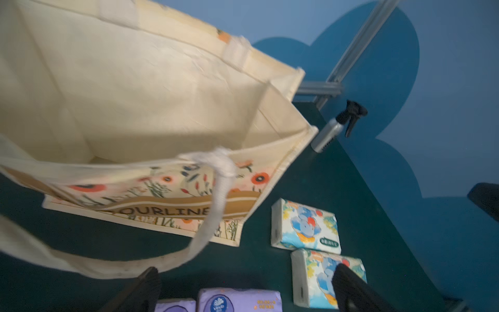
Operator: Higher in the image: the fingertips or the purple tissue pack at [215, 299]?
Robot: The fingertips.
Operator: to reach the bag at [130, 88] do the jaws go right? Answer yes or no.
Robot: No.
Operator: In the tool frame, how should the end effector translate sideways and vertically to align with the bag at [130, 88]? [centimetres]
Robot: left: 17, up: 6
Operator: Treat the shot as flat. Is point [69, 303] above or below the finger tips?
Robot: Below.
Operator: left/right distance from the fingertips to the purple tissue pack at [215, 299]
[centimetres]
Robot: left: 5
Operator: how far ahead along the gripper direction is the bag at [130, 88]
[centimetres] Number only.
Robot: 22
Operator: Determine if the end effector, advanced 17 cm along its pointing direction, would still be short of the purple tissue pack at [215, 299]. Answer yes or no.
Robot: No.
